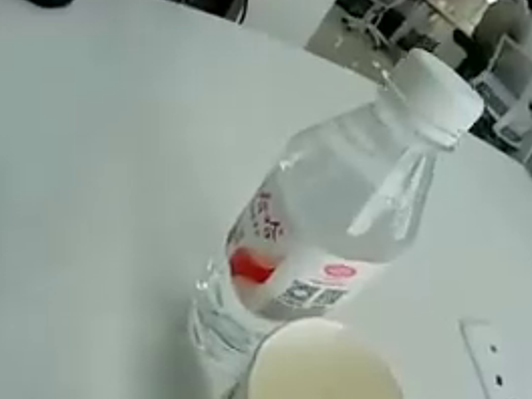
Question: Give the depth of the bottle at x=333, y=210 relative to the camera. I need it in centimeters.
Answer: 16.5 cm.

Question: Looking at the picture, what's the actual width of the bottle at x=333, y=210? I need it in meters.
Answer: 0.065 m.

